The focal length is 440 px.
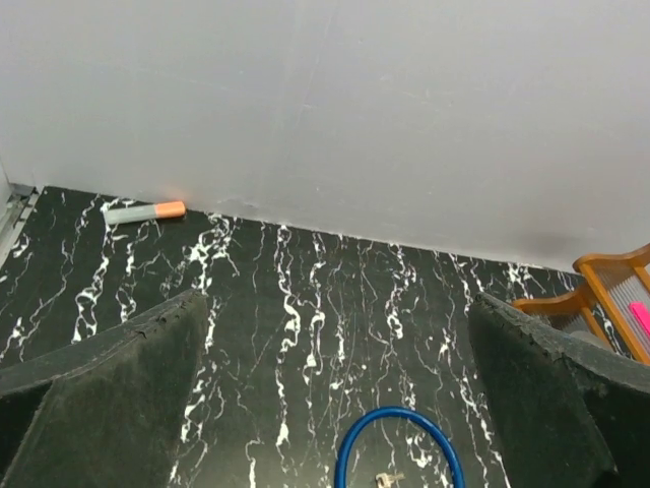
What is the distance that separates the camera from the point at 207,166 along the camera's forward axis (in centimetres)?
69.2

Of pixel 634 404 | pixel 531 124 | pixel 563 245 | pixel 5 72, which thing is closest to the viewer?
pixel 634 404

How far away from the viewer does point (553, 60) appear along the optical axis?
1.934ft

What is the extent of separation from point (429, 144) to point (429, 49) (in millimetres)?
152

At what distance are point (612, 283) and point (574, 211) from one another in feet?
0.504

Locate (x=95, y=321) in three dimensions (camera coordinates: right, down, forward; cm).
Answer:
(-29.7, 10.1, 58.0)

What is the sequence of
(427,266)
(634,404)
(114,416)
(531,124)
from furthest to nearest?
(427,266) → (531,124) → (114,416) → (634,404)

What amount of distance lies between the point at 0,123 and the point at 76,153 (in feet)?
0.315

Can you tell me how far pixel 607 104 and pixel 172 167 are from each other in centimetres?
67.2

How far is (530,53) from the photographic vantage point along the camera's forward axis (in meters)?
0.582

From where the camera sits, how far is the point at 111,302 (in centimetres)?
60.2

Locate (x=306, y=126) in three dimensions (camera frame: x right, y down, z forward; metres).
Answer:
(-0.027, -0.172, 0.649)

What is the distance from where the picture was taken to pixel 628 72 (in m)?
0.606

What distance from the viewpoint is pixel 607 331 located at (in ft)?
2.671

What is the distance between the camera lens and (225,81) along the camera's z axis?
0.592 meters

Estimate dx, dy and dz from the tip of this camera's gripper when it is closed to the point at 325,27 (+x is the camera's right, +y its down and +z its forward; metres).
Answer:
(-0.003, -0.288, 0.398)

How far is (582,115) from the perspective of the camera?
25.80 inches

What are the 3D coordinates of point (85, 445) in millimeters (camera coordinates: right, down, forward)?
(-44, 37, 82)

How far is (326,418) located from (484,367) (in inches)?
19.32

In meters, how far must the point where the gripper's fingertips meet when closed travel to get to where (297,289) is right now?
0.556

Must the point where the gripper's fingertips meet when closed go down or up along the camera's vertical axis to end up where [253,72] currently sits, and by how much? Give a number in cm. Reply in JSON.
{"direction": "up", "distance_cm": 24.5}

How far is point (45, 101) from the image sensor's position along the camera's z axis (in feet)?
1.968

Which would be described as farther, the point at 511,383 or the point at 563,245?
the point at 563,245

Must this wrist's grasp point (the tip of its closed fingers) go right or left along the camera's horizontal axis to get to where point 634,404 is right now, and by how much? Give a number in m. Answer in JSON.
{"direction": "right", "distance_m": 0.043}

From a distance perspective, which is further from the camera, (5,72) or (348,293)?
(348,293)

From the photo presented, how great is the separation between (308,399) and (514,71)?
53.1 cm

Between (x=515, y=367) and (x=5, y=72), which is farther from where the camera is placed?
(x=5, y=72)
